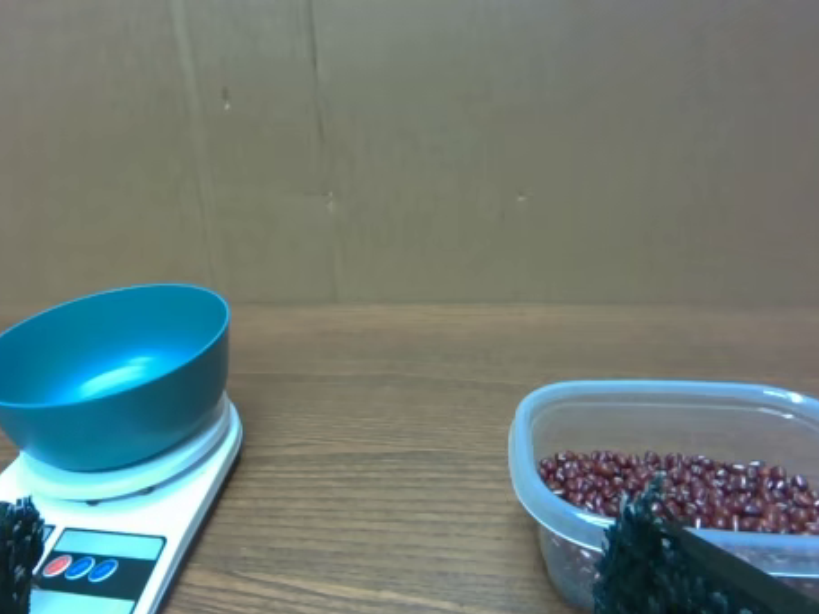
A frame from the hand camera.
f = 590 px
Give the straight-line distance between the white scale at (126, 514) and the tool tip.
The Euclidean distance from the gripper fingertips to the white scale is 11.2 in.
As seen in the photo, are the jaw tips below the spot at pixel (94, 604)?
No.
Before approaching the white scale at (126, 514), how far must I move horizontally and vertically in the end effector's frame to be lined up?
The sideways and vertical offset from the gripper's axis to the white scale at (126, 514) is 4.7 in to the left and 6.9 in down.
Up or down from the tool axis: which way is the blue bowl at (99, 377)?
In the gripper's frame, the vertical direction toward the blue bowl at (99, 377) is down.
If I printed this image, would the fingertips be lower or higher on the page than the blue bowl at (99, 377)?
In the image, the fingertips appear lower than the blue bowl at (99, 377).
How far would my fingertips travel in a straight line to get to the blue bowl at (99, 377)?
The blue bowl sits 15.6 in from the gripper's fingertips.
